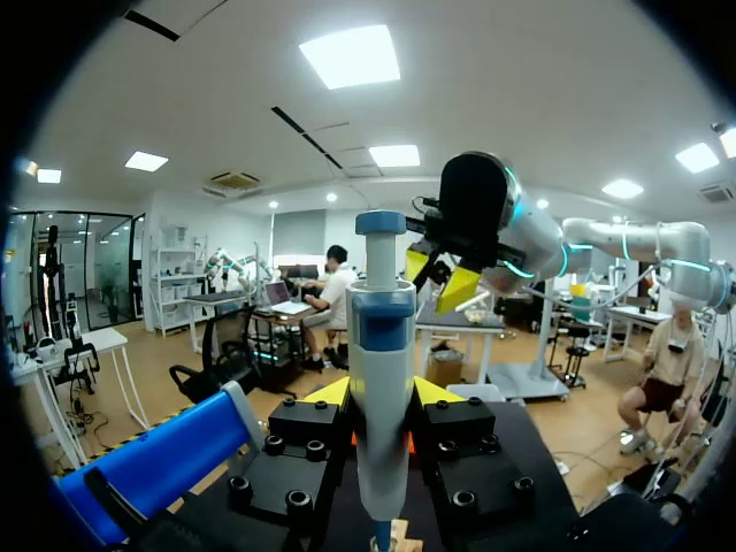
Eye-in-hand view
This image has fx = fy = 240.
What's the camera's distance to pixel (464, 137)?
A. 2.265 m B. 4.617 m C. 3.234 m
A
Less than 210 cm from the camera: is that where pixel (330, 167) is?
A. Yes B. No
B
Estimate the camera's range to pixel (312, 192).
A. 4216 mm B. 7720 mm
A
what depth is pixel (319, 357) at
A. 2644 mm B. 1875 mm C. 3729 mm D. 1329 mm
A
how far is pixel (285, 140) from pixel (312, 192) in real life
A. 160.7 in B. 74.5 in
B
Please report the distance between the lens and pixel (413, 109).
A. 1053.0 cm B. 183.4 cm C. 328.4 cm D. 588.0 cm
B
